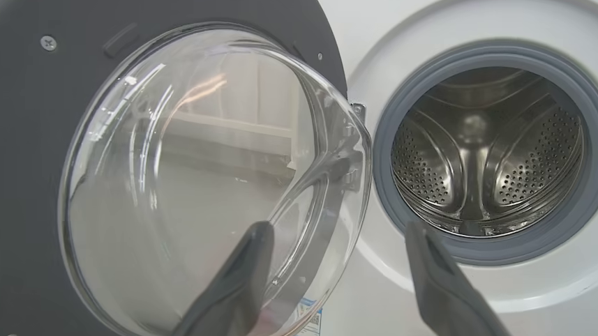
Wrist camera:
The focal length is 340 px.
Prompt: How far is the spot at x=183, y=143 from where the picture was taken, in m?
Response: 0.247 m.

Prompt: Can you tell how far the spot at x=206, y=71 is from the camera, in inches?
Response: 10.1 in.

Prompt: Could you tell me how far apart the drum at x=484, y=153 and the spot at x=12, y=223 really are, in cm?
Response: 83.5 cm.

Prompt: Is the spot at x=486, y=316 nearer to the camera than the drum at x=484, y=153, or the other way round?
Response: The spot at x=486, y=316.

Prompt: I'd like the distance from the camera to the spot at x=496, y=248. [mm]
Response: 502 mm.

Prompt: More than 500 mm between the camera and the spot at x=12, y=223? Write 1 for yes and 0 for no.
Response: 0

